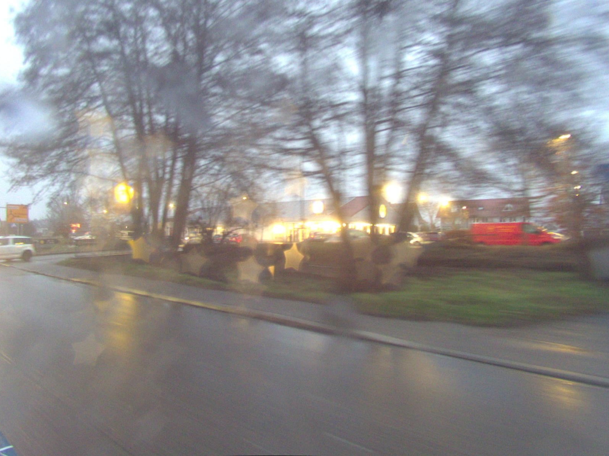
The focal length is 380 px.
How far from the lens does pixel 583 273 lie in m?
10.3

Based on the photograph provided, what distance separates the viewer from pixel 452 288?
8.78 metres

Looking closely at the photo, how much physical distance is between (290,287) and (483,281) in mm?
6538

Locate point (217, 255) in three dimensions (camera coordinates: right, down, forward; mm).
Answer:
(-5241, 1592, 22574)

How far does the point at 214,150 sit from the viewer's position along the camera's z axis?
361 inches

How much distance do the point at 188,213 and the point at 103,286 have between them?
6193 millimetres

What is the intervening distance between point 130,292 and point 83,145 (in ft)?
27.2

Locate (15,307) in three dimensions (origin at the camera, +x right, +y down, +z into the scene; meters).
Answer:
(-6.10, 1.64, 7.56)

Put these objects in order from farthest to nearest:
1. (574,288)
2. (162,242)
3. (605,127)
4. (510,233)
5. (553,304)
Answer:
(510,233) → (162,242) → (605,127) → (574,288) → (553,304)

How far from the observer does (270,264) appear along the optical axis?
17.5 metres

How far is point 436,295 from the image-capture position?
27.2 ft

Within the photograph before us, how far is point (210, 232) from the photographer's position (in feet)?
83.9

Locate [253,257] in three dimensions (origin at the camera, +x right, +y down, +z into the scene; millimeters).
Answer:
(-2725, 1508, 19875)

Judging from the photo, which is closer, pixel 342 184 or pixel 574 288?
pixel 574 288

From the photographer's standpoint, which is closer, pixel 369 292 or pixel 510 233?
pixel 369 292

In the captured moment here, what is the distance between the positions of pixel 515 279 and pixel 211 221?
66.8ft

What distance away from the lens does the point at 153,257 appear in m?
17.1

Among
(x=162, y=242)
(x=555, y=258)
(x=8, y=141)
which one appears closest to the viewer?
(x=555, y=258)

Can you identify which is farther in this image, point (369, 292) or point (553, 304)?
point (369, 292)

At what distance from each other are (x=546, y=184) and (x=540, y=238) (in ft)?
53.3

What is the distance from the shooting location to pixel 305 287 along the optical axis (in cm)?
1374

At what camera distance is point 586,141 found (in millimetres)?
9222

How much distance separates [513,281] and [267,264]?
10.3 meters
